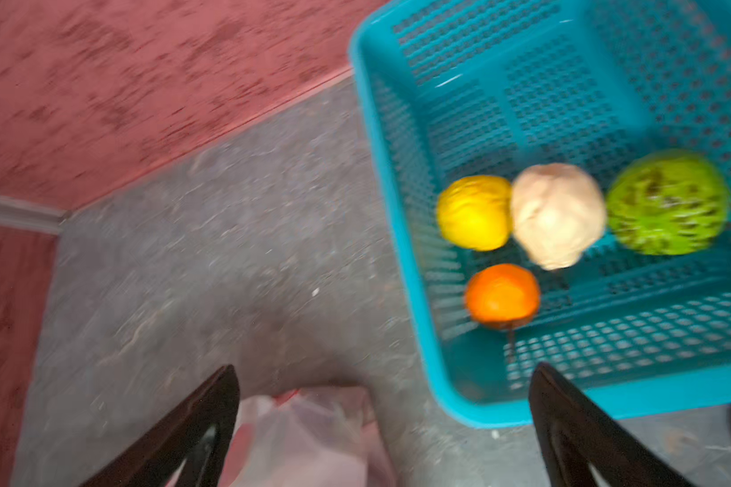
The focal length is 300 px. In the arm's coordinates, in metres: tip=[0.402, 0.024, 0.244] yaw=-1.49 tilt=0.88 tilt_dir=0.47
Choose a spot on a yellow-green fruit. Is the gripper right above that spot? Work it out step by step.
Yellow-green fruit: pixel (472, 211)
Where the gripper would land: (460, 347)
Error right in the picture ≈ 0.017 m
Error up in the picture ≈ 0.102 m
Picture right, in the arm's axes = (cos(yaw), sin(yaw)) = (cos(-1.49), sin(-1.49)) = (0.081, -0.997)
Picture up, in the arm's axes = (-sin(yaw), cos(yaw)) = (0.997, 0.081)
Move = error right × picture right + error up × picture up = 0.017 × (0.081, -0.997) + 0.102 × (0.997, 0.081) = (0.103, -0.009) m
New position = tip + move = (0.402, 0.024) + (0.103, -0.009) = (0.505, 0.015) m
Distance to move = √(0.103² + (-0.009)²) = 0.103 m
Lined up (within 0.02 m)? 0.103 ≥ 0.02, so no
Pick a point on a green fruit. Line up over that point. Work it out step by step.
Green fruit: pixel (668, 196)
Where the gripper would land: (460, 347)
Error right in the picture ≈ 0.146 m
Error up in the picture ≈ 0.092 m
Picture right, in the arm's axes = (cos(yaw), sin(yaw)) = (cos(-1.49), sin(-1.49)) = (0.081, -0.997)
Picture up, in the arm's axes = (-sin(yaw), cos(yaw)) = (0.997, 0.081)
Move = error right × picture right + error up × picture up = 0.146 × (0.081, -0.997) + 0.092 × (0.997, 0.081) = (0.104, -0.138) m
New position = tip + move = (0.402, 0.024) + (0.104, -0.138) = (0.506, -0.114) m
Distance to move = √(0.104² + (-0.138)²) = 0.173 m
Lined up to begin with (within 0.02 m)? 0.173 ≥ 0.02, so no
